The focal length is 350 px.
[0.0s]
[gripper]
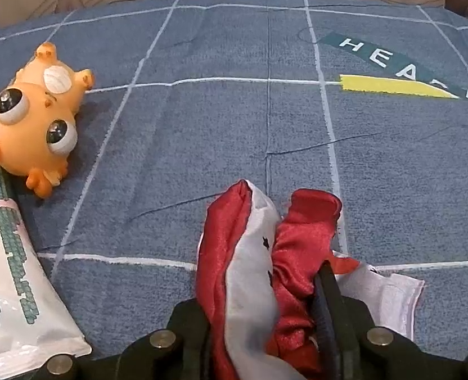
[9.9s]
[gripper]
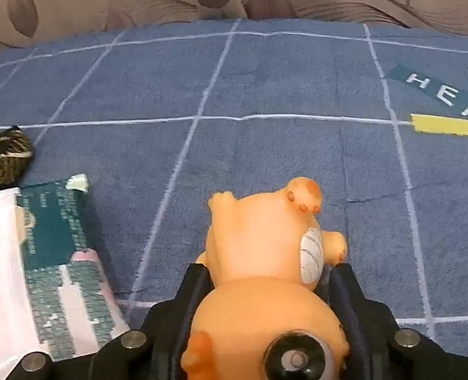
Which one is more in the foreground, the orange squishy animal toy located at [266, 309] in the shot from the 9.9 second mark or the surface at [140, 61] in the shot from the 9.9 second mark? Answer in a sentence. The orange squishy animal toy located at [266, 309] in the shot from the 9.9 second mark is nearer.
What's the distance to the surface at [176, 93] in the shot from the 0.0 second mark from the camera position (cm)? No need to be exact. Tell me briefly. Roughly 20 cm.
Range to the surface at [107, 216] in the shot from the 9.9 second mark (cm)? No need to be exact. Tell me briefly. 17 cm.
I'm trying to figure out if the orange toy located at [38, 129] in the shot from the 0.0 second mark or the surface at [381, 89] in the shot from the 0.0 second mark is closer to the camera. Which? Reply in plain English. Going with the orange toy located at [38, 129] in the shot from the 0.0 second mark.
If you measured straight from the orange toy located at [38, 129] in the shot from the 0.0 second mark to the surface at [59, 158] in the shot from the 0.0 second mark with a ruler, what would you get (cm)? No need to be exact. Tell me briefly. Around 2 cm, point to point.
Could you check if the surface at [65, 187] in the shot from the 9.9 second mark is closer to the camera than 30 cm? yes
